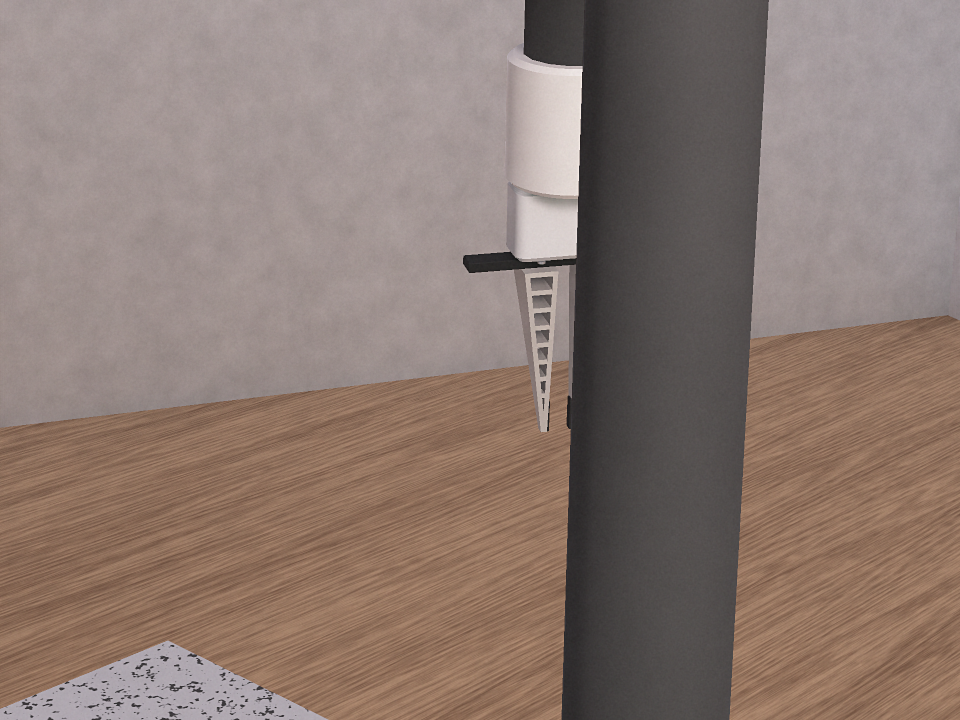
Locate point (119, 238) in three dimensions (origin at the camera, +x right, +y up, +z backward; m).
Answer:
(-0.660, 0.222, -3.485)

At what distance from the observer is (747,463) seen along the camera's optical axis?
3402mm

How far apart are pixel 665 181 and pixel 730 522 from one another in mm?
110

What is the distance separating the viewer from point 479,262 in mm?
1086

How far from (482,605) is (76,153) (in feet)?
3.895

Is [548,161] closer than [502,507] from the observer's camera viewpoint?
Yes

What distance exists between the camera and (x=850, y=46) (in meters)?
4.006

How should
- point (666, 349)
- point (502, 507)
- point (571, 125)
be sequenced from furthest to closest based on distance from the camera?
point (502, 507) > point (571, 125) > point (666, 349)

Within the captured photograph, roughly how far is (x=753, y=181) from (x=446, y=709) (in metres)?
2.024

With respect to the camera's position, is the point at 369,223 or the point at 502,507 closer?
the point at 502,507

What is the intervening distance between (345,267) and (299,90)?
361 mm

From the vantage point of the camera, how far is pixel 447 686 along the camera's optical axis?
257.7 cm

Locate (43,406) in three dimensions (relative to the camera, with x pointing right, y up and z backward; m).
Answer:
(-0.807, -0.086, -3.520)

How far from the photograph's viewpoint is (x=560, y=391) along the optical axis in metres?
3.760

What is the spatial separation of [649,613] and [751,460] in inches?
113.18

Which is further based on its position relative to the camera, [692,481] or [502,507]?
[502,507]

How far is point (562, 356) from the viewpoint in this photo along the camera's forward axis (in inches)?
155.22

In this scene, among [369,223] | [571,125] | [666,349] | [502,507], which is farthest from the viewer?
[369,223]

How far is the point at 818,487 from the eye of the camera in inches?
129.87

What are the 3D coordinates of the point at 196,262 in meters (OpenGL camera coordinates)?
(-0.530, 0.182, -3.559)

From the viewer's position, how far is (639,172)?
1.796 feet

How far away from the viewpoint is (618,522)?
57.4cm
